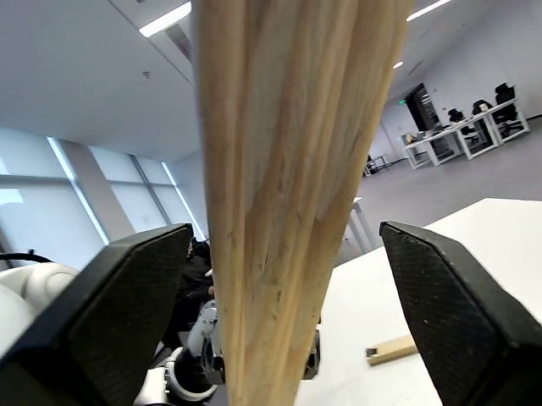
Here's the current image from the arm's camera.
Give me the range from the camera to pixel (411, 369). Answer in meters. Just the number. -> 0.326
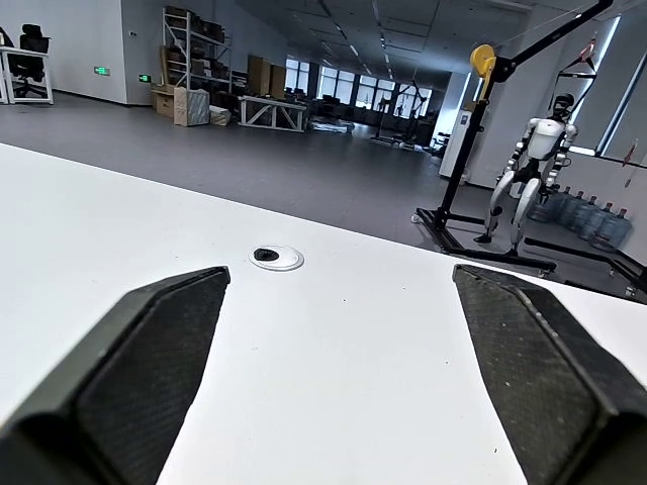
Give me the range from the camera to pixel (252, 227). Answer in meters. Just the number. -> 0.396
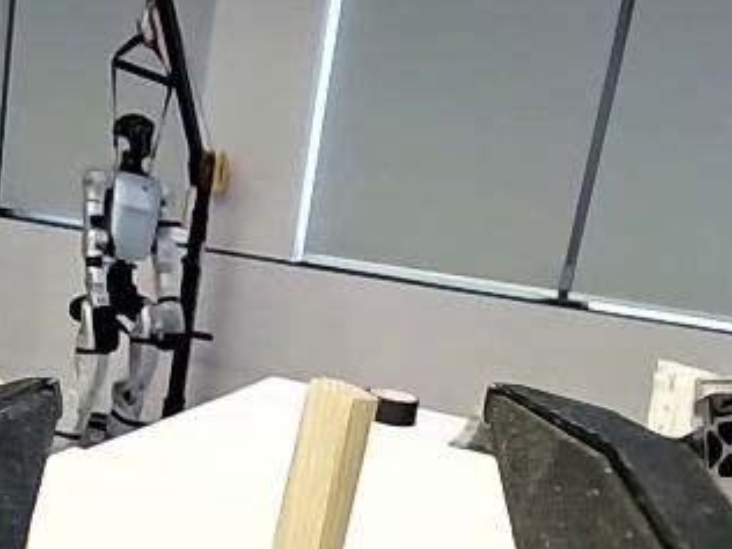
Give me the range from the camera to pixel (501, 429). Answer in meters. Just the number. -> 0.097
